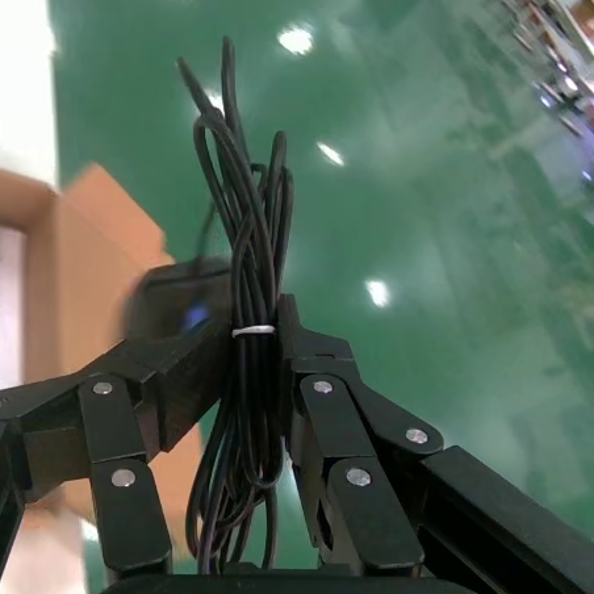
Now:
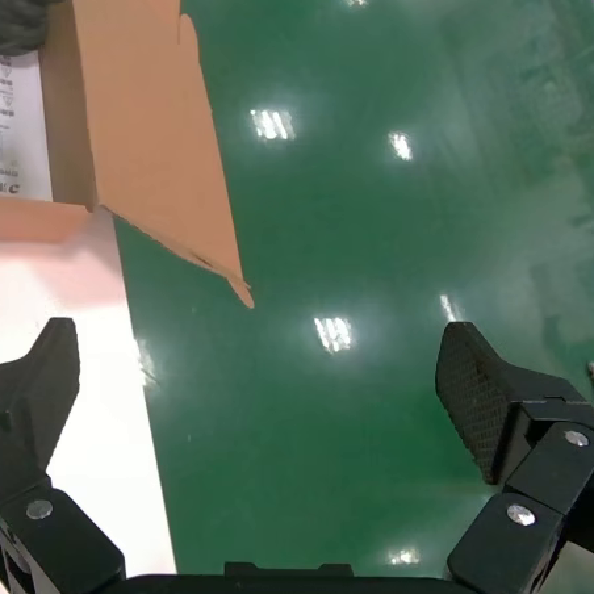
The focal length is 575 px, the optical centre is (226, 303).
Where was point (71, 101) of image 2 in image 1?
hidden
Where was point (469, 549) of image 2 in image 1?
on the gripper
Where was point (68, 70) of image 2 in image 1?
[50, 357]
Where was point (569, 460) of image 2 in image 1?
on the gripper
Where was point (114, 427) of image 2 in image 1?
out of view
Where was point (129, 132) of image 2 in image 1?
hidden
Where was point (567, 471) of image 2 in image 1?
on the gripper
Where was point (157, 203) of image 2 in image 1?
hidden
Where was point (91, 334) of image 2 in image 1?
out of view
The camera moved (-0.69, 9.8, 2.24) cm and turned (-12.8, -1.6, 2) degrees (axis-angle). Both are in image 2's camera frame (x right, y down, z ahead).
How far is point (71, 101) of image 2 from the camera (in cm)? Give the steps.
Same point in image 1: hidden, so can't triangulate
Depth: about 34.3 cm
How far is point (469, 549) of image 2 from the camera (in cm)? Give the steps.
Same point in image 1: it moves with the camera, so can't triangulate
Depth: about 7.6 cm
